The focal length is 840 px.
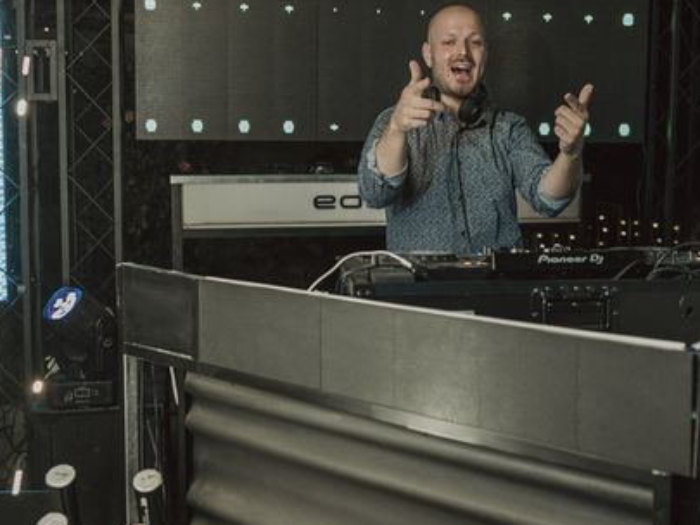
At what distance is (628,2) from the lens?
14.6 feet

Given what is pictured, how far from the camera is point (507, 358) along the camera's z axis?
2.52ft

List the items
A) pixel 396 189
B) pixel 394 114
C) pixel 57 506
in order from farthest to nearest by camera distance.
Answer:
pixel 396 189
pixel 394 114
pixel 57 506

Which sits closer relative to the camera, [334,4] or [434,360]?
[434,360]

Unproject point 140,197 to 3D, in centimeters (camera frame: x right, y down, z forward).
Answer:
(-127, -40, 514)

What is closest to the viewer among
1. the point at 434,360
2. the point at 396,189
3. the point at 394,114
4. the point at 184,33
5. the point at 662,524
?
the point at 662,524

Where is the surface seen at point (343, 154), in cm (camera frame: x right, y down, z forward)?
(-4, -69, 539)

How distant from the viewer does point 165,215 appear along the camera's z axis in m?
5.17

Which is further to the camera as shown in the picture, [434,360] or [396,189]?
[396,189]

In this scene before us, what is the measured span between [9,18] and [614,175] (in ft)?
12.4

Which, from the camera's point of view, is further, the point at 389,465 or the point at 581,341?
the point at 389,465

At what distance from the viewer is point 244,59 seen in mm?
4262

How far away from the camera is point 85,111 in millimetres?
4906

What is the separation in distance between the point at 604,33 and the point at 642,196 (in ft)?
3.57

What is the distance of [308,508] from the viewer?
94cm

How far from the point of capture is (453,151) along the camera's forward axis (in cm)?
227

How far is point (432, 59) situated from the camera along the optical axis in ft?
7.44

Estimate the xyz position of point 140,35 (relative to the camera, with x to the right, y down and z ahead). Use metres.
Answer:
(-1.04, -1.13, 4.17)

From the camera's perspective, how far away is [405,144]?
1977 mm

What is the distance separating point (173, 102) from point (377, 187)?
244 cm

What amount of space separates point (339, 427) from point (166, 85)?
3613 mm

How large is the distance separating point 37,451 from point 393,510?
101 inches

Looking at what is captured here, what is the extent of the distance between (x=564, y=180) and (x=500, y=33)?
2.60m
